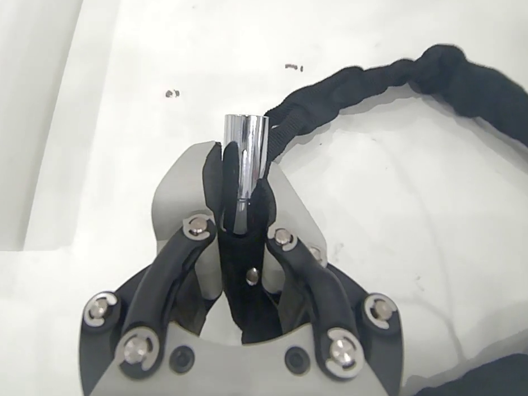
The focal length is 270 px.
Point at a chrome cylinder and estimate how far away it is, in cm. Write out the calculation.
Location: (245, 133)
Opposite edges: (241, 235), (247, 115)
Span in pixels = √((247 − 241)² + (235 − 115)²) = 120 px
True span ≈ 4.9 cm
Depth = focal length × true span / span in pixels = 270 × 4.9 / 120 = 11.0 cm
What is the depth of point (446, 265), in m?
0.129
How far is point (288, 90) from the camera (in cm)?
16.8
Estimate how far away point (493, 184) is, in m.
0.139
